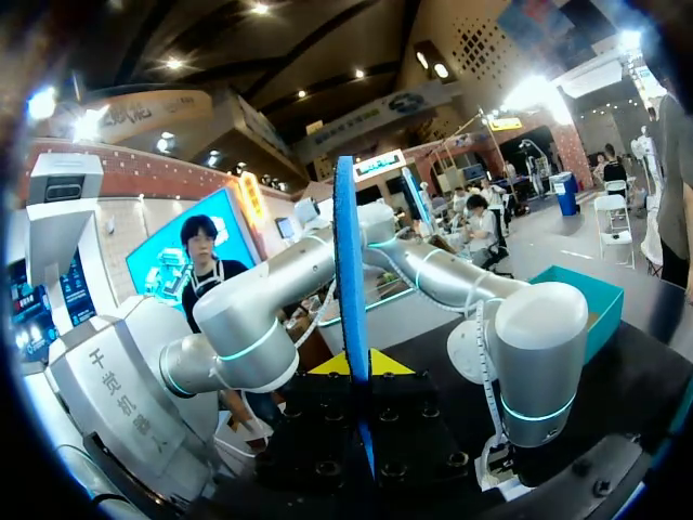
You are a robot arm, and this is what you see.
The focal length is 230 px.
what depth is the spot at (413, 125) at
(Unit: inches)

221.5 inches

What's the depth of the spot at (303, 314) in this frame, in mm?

2076 millimetres

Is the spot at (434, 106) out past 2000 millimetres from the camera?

yes

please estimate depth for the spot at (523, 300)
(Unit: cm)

16.8 centimetres

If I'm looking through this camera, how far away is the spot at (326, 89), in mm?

4650 millimetres

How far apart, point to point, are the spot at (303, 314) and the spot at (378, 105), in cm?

615.1 centimetres

